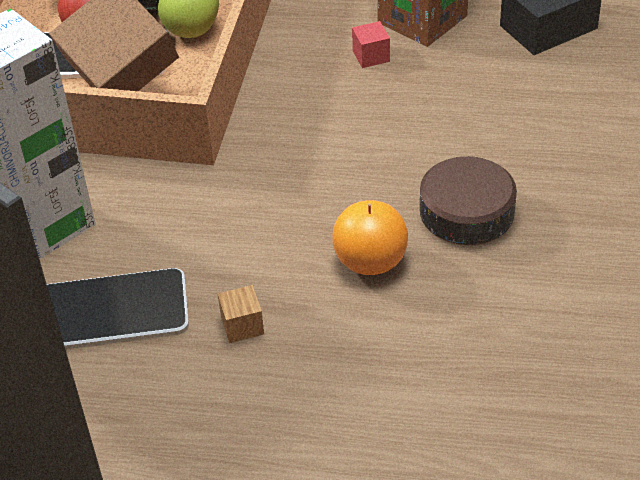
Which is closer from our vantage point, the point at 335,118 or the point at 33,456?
the point at 33,456

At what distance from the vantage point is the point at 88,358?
3.558 feet

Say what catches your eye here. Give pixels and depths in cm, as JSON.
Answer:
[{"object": "phone", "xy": [120, 307], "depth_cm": 111.1}, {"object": "cube", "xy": [371, 44], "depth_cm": 131.2}]

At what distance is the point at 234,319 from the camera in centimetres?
107.0

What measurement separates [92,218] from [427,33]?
0.398 meters

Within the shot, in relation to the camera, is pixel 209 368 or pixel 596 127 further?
pixel 596 127

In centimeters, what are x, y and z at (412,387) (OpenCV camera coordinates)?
(7.4, 11.8, 105.0)

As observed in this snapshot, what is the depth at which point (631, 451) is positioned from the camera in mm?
1000

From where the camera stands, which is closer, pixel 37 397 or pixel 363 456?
pixel 37 397

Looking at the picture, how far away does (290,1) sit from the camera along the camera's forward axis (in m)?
1.413

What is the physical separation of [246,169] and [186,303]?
0.579 feet

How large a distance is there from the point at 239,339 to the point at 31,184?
0.220 meters

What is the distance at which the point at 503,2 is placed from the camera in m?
1.344

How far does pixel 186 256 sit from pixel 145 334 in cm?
9.8

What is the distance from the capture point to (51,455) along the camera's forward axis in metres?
0.737

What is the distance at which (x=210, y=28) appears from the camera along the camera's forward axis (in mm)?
1381

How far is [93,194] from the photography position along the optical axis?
1.219 meters

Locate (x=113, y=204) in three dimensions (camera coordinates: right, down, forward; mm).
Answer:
(-190, -33, 1209)
